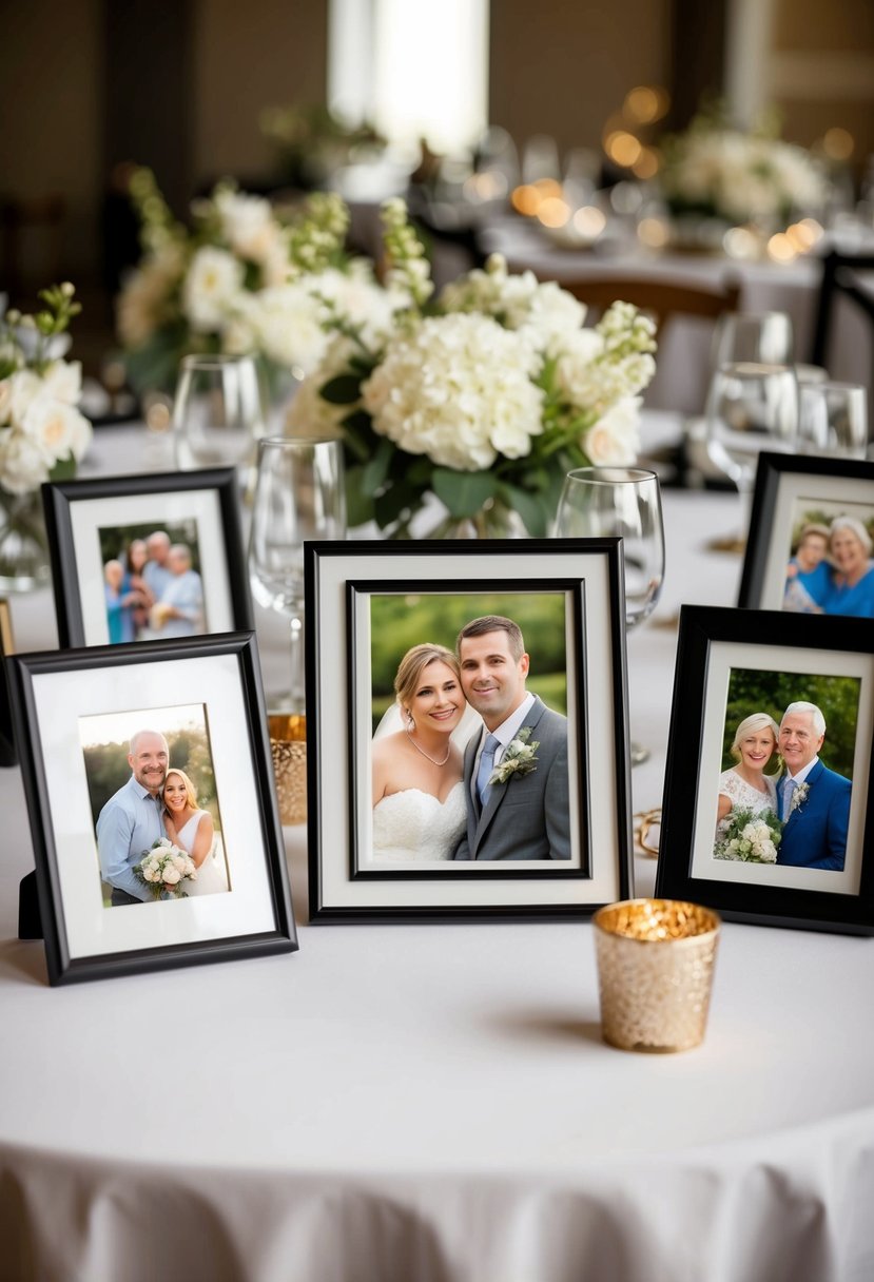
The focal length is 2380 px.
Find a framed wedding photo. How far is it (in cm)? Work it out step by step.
Pixel: (467, 729)
Edges: (464, 918), (467, 541)
Apparent size = sqrt((467 - 464)^2 + (918 - 541)^2) = 377 px
Actual size ≈ 22.2 cm
Depth = focal length * actual size / apparent size = 2380 * 22.2 / 377 = 140.1 cm
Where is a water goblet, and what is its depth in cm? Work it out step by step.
Pixel: (627, 522)
Edges: (604, 468), (645, 760)
Apparent size = sqrt((645 - 604)^2 + (760 - 468)^2) = 295 px
Actual size ≈ 20.1 cm
Depth = focal length * actual size / apparent size = 2380 * 20.1 / 295 = 162.2 cm
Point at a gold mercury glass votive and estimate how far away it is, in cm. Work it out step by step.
Pixel: (655, 972)
Edges: (653, 1051), (658, 899)
Apparent size = sqrt((658 - 653)^2 + (1051 - 899)^2) = 152 px
Actual size ≈ 8.1 cm
Depth = focal length * actual size / apparent size = 2380 * 8.1 / 152 = 126.8 cm
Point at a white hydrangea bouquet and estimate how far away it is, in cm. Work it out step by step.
Pixel: (476, 395)
Edges: (289, 419), (653, 372)
Apparent size = sqrt((653 - 289)^2 + (419 - 372)^2) = 367 px
Actual size ≈ 28.0 cm
Depth = focal length * actual size / apparent size = 2380 * 28.0 / 367 = 181.6 cm
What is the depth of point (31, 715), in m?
1.323
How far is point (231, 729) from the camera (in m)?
1.368
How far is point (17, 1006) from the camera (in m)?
1.305
